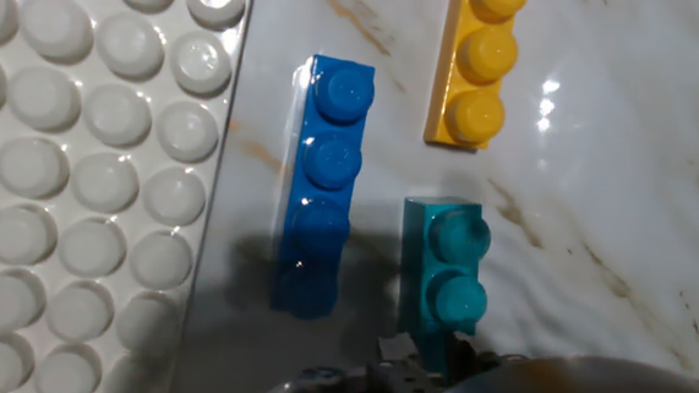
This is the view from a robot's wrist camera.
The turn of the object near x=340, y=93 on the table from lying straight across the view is 78 degrees.
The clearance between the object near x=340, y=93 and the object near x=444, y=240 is 4 centimetres.
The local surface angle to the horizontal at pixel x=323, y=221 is 6 degrees.
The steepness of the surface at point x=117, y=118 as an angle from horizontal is 5 degrees.
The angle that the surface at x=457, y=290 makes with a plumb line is 74 degrees.
